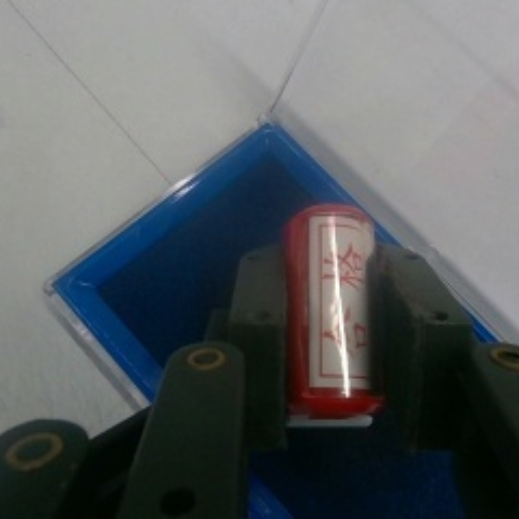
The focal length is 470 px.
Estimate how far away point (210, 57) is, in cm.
17.5
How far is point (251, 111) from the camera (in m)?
0.169
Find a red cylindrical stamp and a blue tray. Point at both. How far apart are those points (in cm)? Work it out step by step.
Red cylindrical stamp: pixel (329, 232), depth ~ 10.1 cm
Blue tray: pixel (143, 290), depth ~ 12.9 cm
Offset across the image ~ 5.1 cm
Depth offset = 12.9 - 10.1 = 2.8 cm
Straight-line distance = sqrt(offset across the image**2 + depth offset**2) = sqrt(5.1**2 + 2.8**2) = 5.8 cm
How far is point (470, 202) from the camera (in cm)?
16.8
